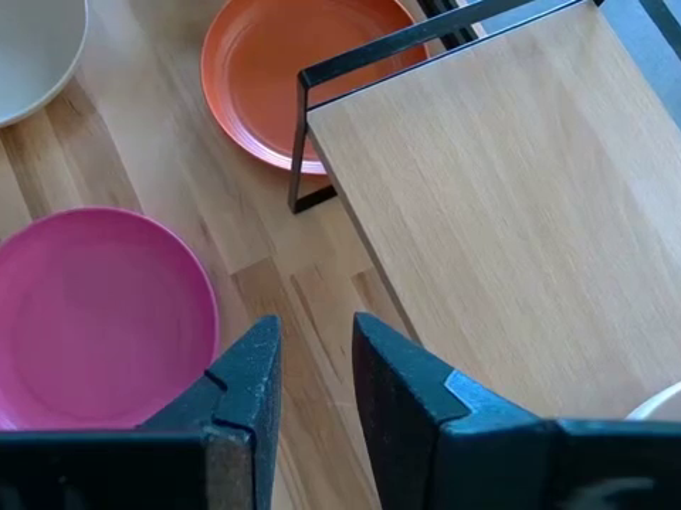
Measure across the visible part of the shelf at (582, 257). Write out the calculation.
Actual size: about 21.5 cm
Opposite edges: (472, 44), (653, 394)
Size in the image = sqrt((653 - 472)^2 + (394 - 44)^2) = 394 px
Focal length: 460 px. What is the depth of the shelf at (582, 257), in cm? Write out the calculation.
Depth = focal length * actual size / size in the image = 460 * 21.5 / 394 = 25.1 cm
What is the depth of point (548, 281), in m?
0.24
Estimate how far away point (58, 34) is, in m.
0.42
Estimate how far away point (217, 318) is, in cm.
35.1
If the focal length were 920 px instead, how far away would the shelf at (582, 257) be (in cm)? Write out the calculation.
Depth = focal length * actual size / size in the image = 920 * 21.5 / 394 = 50.2 cm
